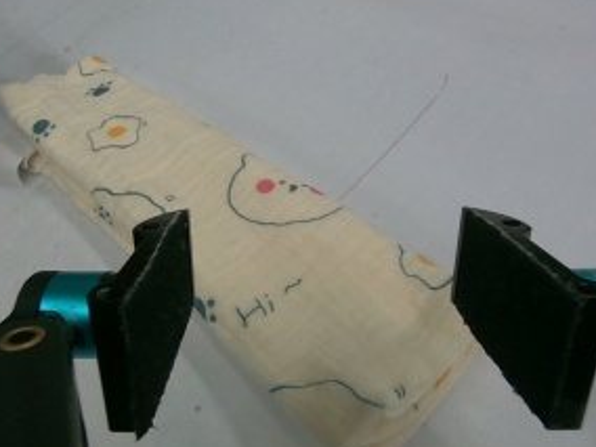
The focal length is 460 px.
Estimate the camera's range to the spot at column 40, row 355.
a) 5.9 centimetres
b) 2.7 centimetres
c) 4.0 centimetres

a

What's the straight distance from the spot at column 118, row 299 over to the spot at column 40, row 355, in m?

0.012 metres

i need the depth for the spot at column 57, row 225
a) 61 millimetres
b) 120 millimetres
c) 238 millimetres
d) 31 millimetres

c

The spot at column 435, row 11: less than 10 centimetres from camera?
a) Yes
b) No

b

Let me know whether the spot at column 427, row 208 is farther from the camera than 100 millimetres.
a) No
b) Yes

b

